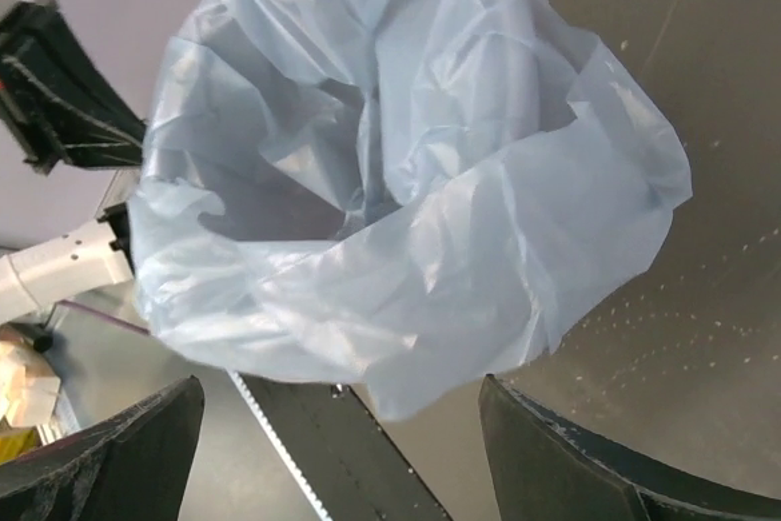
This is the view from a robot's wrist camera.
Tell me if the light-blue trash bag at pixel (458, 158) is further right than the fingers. Yes
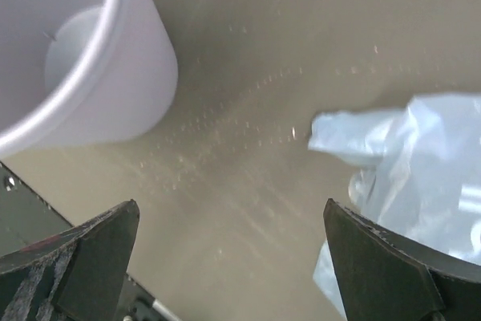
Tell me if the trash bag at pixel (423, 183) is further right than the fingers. Yes
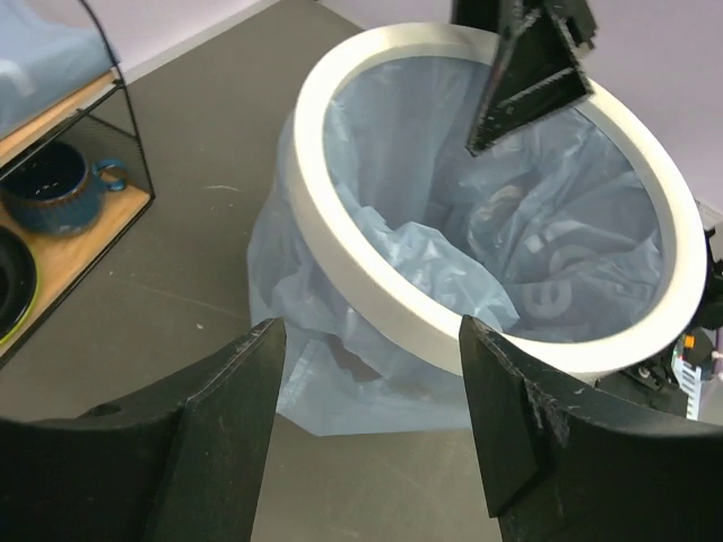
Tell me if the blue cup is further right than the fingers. No
